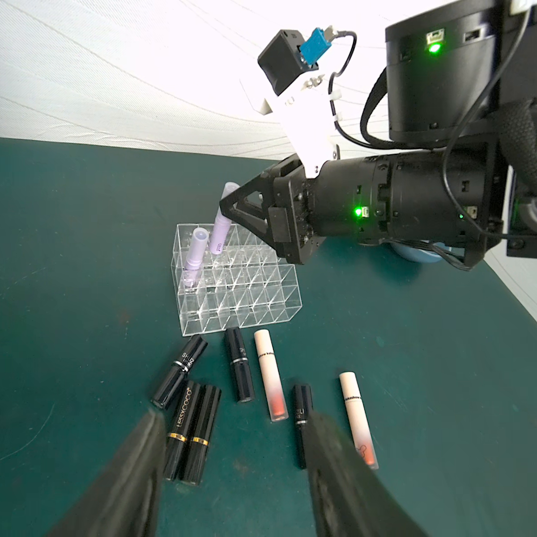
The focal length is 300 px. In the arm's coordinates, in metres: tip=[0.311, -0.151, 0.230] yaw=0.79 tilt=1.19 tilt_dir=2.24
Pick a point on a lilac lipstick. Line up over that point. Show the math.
Lilac lipstick: pixel (220, 230)
Where the gripper would land: (162, 494)
Offset right in the picture ~ 0.015 m
Offset up in the picture ~ 0.188 m
Picture right, in the arm's axes = (cos(yaw), sin(yaw)) = (cos(0.79), sin(0.79)) = (0.704, 0.710)
Picture up, in the arm's axes = (-sin(yaw), cos(yaw)) = (-0.710, 0.704)
Move = offset right * picture right + offset up * picture up = 0.015 * (0.704, 0.710) + 0.188 * (-0.710, 0.704) = (-0.123, 0.143) m
Goal = tip + move = (0.311, -0.151) + (-0.123, 0.143) = (0.188, -0.008) m
Length of the move = sqrt((-0.123)**2 + 0.143**2) = 0.189 m
Lined up to begin with (within 0.02 m)? 0.189 >= 0.02, so no
